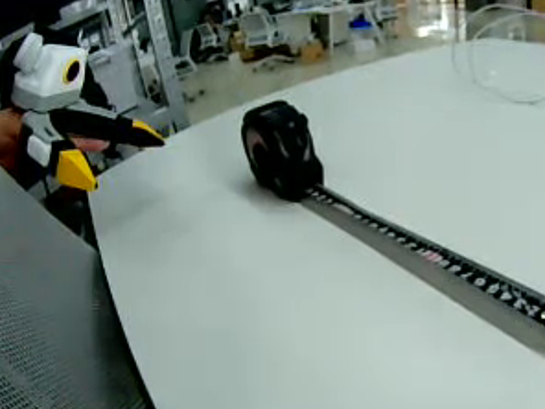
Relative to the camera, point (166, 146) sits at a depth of 63 centimeters.
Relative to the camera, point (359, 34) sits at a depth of 470 centimeters.
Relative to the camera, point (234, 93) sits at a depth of 392 centimeters.
